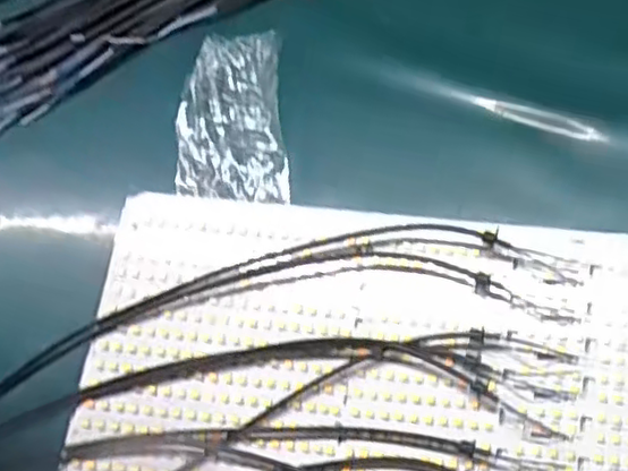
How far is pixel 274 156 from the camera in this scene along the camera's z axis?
39.0 cm

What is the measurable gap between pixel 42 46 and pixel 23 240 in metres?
0.33

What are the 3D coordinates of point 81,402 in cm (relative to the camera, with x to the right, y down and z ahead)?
(-10.3, 7.7, 33.2)

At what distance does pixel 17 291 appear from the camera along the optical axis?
0.73 metres

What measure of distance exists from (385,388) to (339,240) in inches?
2.99

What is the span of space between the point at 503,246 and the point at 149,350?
0.557 feet

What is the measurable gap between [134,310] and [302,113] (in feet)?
0.44

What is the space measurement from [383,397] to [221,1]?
0.789 feet

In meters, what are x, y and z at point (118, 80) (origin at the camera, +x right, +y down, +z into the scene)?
(-0.100, -0.079, 0.424)

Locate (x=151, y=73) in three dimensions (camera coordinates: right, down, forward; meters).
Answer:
(-0.083, -0.084, 0.424)

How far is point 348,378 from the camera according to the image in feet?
1.03

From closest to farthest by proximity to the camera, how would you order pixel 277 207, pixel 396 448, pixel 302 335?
pixel 396 448 → pixel 302 335 → pixel 277 207

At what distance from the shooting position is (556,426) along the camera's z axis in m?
0.29

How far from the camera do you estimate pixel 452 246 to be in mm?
331

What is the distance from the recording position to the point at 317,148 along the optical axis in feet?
1.26

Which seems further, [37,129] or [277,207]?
[37,129]

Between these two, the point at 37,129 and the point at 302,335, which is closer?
the point at 302,335

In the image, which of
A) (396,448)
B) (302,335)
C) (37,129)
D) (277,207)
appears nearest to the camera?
(396,448)

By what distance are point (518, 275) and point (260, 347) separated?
0.12m

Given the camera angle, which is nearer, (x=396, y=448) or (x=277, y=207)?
(x=396, y=448)

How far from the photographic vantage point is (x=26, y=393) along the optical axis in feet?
1.12

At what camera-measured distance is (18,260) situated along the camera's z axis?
28.53 inches

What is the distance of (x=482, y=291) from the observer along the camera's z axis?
31.7cm
